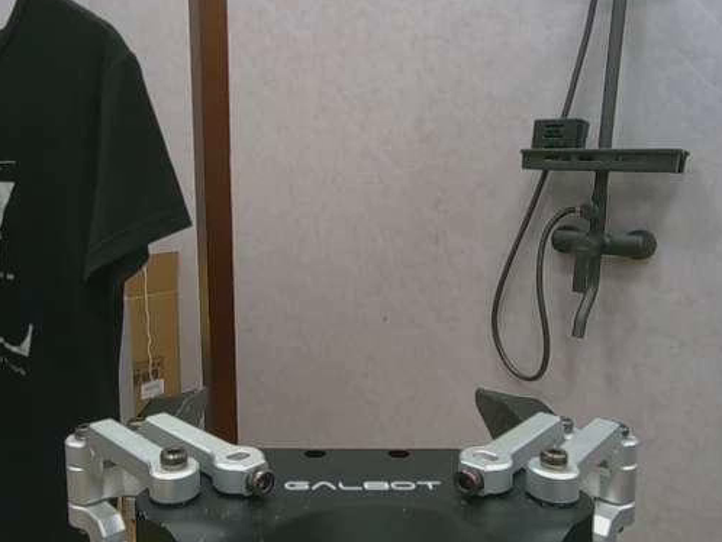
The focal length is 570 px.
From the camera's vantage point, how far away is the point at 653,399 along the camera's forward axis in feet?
3.941

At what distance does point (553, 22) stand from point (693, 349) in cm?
71.9

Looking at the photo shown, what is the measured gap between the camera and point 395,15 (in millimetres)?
1421

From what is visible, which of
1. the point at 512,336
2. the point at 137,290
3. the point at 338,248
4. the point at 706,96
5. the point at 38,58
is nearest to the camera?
the point at 38,58

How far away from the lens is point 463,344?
4.693 feet

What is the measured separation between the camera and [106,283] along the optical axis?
0.524 m

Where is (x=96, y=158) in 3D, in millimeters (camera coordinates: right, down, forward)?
(-243, -103, 502)

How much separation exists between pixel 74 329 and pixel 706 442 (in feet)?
3.840

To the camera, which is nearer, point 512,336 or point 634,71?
point 634,71

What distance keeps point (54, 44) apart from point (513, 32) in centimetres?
102.9

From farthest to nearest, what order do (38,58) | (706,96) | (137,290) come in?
(137,290) > (706,96) > (38,58)

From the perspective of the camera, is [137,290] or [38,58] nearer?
[38,58]

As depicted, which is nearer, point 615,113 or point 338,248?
point 615,113

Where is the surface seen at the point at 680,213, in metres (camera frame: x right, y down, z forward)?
(0.609, -0.110, 1.131)

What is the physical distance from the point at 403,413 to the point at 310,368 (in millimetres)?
336

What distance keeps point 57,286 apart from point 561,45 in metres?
1.096

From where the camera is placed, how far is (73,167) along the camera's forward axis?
1.669 feet

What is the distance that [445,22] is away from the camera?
134.7 centimetres

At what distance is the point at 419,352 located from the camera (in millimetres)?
1508

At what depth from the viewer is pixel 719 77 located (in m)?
1.067

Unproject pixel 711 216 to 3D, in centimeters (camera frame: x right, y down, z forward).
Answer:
(64.8, -10.1, 110.3)

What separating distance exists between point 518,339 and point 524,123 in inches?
19.26

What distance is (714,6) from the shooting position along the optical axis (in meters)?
1.058
